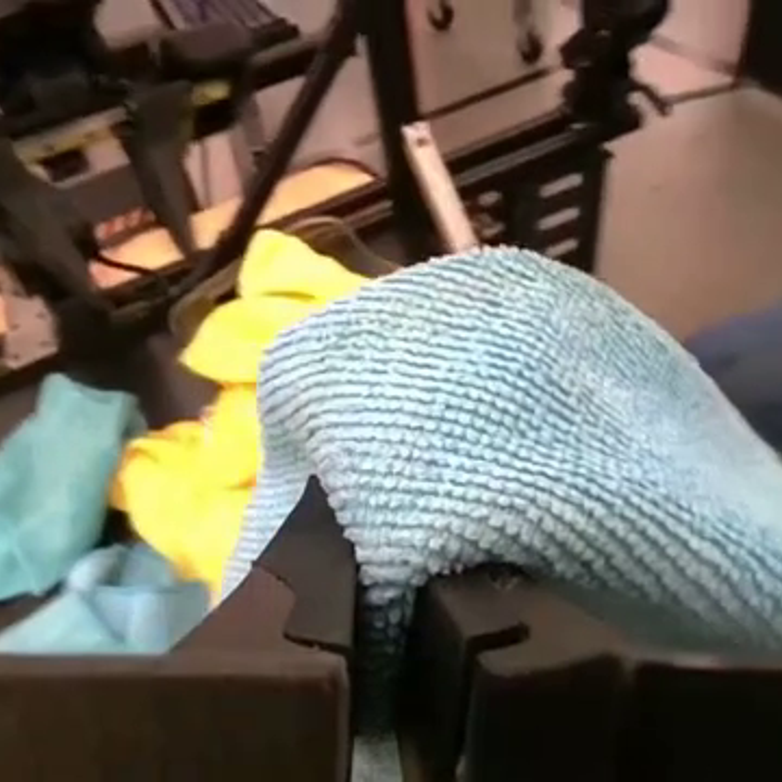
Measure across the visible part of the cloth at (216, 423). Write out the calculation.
Actual size ≈ 24.8 cm
Edges: (156, 551), (303, 243)
Size in the image = √((303 − 156)² + (551 − 243)²) = 341 px
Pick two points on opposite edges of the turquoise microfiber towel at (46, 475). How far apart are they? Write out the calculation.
Actual size ≈ 17.3 cm
Edges: (0, 599), (80, 385)
Size in the image = √((80 − 0)² + (599 − 385)²) = 228 px
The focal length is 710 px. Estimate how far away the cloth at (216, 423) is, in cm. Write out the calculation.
Depth = focal length × actual size / size in the image = 710 × 24.8 / 341 = 51.6 cm
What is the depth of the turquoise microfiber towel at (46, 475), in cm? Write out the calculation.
Depth = focal length × actual size / size in the image = 710 × 17.3 / 228 = 53.9 cm
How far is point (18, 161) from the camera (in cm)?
29.9
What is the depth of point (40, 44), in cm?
30.3
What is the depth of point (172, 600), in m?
0.458
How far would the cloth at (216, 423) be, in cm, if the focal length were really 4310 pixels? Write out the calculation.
Depth = focal length × actual size / size in the image = 4310 × 24.8 / 341 = 313.5 cm
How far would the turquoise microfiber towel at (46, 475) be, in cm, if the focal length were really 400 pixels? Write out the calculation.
Depth = focal length × actual size / size in the image = 400 × 17.3 / 228 = 30.4 cm
